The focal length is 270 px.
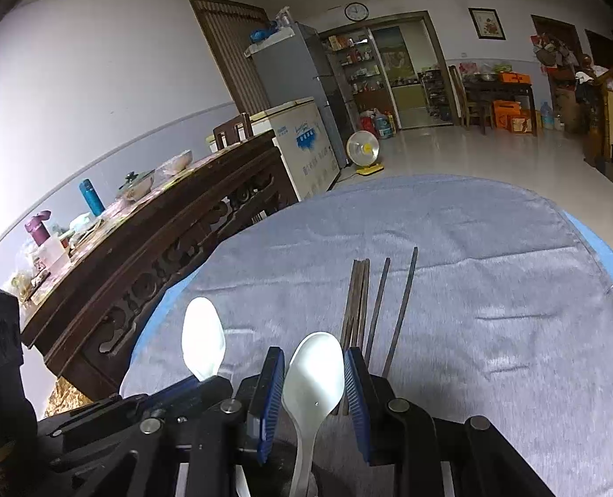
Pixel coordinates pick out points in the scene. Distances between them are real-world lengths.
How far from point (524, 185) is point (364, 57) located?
337.1cm

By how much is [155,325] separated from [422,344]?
0.52 m

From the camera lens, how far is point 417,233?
1.494 ft

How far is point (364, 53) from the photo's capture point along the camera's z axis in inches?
141.54

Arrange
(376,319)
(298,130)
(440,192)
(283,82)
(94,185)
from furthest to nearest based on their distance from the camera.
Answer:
1. (283,82)
2. (298,130)
3. (94,185)
4. (440,192)
5. (376,319)

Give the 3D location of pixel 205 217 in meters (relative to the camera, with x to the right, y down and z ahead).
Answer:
(-0.303, -0.098, 0.782)

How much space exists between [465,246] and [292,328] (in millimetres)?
298

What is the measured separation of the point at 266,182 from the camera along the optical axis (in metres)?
1.06

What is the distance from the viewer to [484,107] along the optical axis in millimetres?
3096

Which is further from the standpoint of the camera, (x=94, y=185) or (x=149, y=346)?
(x=94, y=185)

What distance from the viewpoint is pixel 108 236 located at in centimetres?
49.3

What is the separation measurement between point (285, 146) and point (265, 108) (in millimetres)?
1229

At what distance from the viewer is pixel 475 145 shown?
2.76 metres

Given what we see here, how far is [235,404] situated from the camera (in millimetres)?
70

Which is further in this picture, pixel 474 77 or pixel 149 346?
pixel 474 77

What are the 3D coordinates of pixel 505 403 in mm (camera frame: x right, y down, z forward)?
(192, 140, 174)

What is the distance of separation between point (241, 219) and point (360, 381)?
87.0cm

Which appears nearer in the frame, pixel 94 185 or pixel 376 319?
pixel 376 319

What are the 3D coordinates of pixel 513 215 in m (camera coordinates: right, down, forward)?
(0.392, -0.078, 0.406)

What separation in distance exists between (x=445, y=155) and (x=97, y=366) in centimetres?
335.4

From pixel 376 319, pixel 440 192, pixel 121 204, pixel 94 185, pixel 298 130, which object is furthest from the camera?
pixel 298 130

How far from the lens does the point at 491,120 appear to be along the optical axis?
316.6 centimetres

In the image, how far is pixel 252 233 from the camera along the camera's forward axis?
2.291 feet
